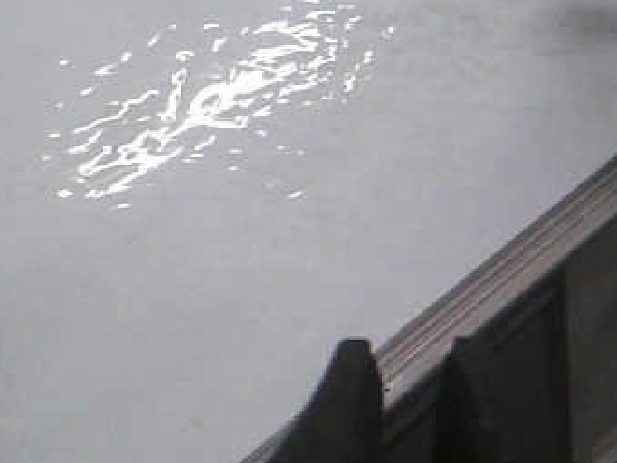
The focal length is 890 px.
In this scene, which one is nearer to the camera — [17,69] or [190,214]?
[17,69]

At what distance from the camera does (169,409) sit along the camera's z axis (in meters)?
0.289

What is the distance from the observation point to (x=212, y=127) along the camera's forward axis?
0.939ft

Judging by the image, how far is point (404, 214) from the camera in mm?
309

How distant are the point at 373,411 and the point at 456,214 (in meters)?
0.228

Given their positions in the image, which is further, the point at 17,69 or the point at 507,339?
the point at 507,339

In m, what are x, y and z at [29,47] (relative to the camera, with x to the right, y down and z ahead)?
(-0.080, -0.054, 0.266)

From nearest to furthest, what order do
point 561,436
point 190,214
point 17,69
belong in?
point 17,69 → point 190,214 → point 561,436

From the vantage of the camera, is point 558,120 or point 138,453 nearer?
point 138,453

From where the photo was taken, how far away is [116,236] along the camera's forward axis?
28.0 centimetres

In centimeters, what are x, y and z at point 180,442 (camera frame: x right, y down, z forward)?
(-3.9, 6.4, 29.1)

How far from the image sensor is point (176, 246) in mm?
286

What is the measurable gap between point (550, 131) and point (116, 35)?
0.157 m

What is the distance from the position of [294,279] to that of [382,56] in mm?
81

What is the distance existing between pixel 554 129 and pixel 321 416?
0.837 ft

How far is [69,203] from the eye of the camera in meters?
0.274

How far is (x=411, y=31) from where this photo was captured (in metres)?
0.303

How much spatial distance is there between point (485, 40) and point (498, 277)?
0.086 m

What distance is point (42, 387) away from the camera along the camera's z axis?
10.84 inches

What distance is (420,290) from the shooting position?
1.026 feet

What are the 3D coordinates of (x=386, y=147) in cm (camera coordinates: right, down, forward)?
(2.7, -2.9, 30.5)

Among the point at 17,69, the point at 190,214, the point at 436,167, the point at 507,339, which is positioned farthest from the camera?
the point at 507,339

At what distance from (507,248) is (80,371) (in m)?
0.149
